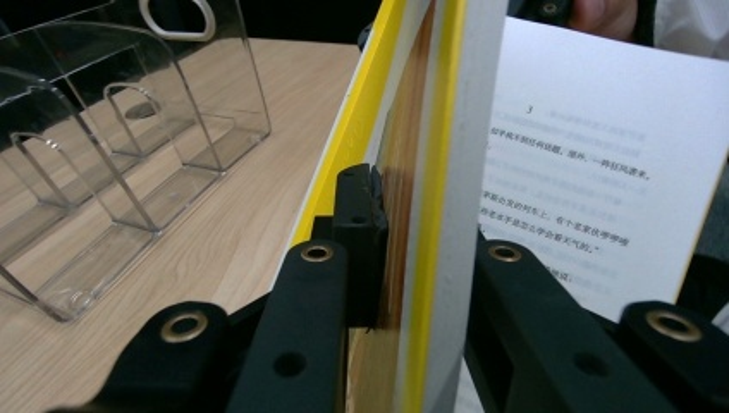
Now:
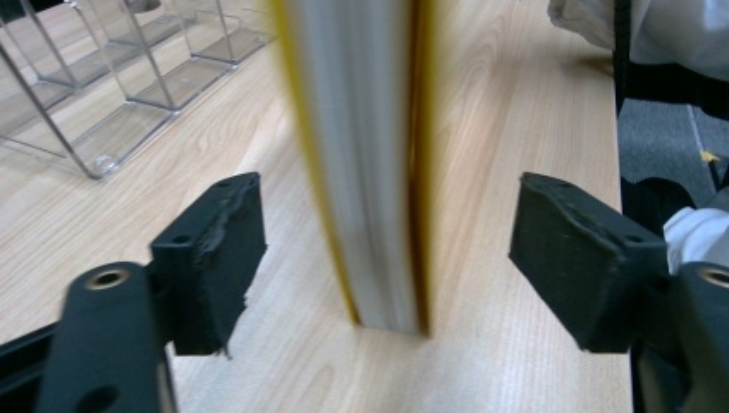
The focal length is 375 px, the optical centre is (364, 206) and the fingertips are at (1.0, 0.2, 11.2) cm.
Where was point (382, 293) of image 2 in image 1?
out of view
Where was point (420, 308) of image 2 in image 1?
out of view
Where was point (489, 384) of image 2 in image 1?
out of view
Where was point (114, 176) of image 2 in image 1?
[87, 315]
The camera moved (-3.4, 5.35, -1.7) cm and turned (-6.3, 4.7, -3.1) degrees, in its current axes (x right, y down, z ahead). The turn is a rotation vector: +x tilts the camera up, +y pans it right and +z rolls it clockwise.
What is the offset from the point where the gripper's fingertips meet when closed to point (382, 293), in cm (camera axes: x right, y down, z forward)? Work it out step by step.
In image 1: out of view, so can't triangulate
Estimated depth ≈ 16.1 cm
Right of the camera = (x − centre x) × depth ÷ focal length = (382 − 364) × 16.1 ÷ 375 = 0.8 cm
Down from the camera = (y − centre y) × depth ÷ focal length = (293 − 206) × 16.1 ÷ 375 = 3.7 cm
Offset = (right, down, depth) − fingertips = (0.8, 3.7, 16.1) − (1.0, 0.2, 11.2) = (-0.2, 3.5, 4.9) cm
Would closing now pinch that exact spot? no
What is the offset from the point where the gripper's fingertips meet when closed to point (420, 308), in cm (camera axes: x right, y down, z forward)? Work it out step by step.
In image 1: out of view, so can't triangulate
Estimated depth ≈ 17.3 cm
Right of the camera = (x − centre x) × depth ÷ focal length = (420 − 364) × 17.3 ÷ 375 = 2.6 cm
Down from the camera = (y − centre y) × depth ÷ focal length = (308 − 206) × 17.3 ÷ 375 = 4.7 cm
Offset = (right, down, depth) − fingertips = (2.6, 4.7, 17.3) − (1.0, 0.2, 11.2) = (1.6, 4.5, 6.1) cm
Would closing now pinch that exact spot? no
